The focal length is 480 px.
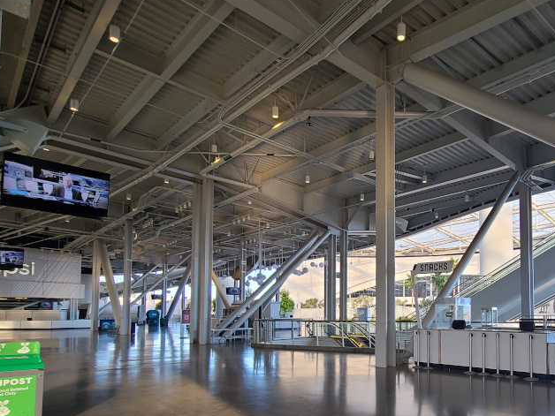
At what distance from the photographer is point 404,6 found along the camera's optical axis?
33.2ft

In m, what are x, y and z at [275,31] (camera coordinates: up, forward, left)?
(4.28, 11.58, 0.04)

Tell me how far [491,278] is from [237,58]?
17015 millimetres

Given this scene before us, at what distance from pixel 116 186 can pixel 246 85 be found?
12077mm

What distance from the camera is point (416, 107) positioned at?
14390mm

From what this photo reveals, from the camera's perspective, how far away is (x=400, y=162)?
19.2m

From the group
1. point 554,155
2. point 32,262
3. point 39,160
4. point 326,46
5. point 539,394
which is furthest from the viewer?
point 32,262

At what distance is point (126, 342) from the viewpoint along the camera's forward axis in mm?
22744

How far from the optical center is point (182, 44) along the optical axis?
12.2 meters

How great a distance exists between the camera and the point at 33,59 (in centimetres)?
1311

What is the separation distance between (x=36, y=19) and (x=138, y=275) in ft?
166

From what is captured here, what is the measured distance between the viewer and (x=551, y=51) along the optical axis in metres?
11.1

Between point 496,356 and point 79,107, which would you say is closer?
point 496,356

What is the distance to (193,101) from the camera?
1555 centimetres

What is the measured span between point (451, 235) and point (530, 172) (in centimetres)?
4186

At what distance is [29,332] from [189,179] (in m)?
22.2

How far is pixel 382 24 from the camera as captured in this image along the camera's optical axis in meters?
10.9

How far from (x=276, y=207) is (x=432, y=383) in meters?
15.0

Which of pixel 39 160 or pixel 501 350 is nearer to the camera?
pixel 501 350

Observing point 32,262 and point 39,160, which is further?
point 32,262

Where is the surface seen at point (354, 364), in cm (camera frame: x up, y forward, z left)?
(-414, 1265, -206)

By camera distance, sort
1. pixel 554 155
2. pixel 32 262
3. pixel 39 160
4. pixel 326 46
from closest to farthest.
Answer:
1. pixel 326 46
2. pixel 39 160
3. pixel 554 155
4. pixel 32 262

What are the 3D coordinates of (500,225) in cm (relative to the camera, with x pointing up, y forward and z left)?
(-144, 3799, -1819)
